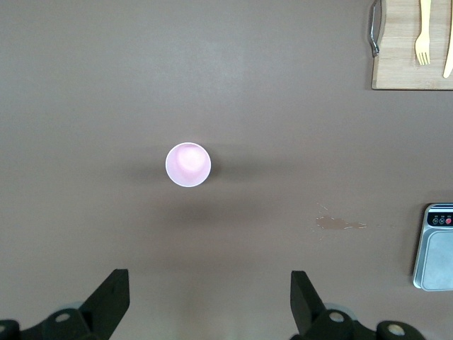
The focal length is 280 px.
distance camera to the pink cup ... 0.537 metres
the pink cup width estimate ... 0.080 metres
